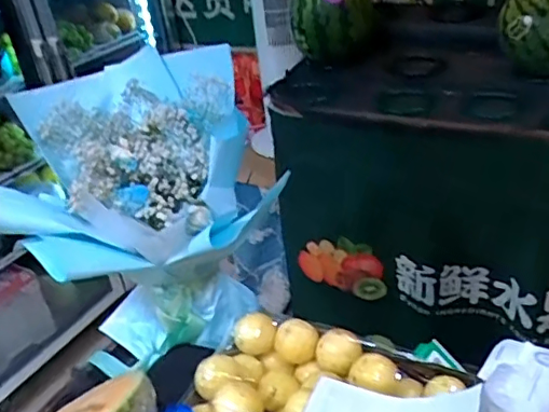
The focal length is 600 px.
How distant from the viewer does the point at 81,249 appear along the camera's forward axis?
2.517 ft

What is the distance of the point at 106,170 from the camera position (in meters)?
0.798

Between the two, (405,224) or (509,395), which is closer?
(509,395)

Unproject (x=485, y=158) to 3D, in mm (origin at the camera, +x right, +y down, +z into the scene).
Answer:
(513, -117, 1420)

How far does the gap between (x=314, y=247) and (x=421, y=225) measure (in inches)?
14.42

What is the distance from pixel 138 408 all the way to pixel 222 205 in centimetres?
26.9

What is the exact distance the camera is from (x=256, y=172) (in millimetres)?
2064

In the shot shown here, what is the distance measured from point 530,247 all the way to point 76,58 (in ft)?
5.636

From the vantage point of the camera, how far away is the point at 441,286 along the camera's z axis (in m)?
1.604

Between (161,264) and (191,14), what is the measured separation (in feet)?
6.366

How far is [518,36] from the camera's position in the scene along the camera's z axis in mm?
1503

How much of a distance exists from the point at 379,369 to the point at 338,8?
1.285 metres

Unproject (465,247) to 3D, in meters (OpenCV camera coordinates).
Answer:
(0.501, 0.109, 1.539)

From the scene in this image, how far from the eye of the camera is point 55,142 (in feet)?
2.903

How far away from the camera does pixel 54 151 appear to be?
34.77 inches

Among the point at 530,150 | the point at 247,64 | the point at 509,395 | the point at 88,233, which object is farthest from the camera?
the point at 247,64

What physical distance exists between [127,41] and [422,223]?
151.8 cm

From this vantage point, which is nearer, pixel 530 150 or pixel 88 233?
pixel 88 233

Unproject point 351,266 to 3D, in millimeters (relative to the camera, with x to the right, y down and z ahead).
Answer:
(225, 179, 1744)

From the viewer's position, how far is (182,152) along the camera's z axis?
0.820 m

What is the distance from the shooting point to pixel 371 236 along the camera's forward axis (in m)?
1.661

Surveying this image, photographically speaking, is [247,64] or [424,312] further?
[247,64]

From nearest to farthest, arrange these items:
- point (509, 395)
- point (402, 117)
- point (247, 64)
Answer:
point (509, 395) → point (402, 117) → point (247, 64)
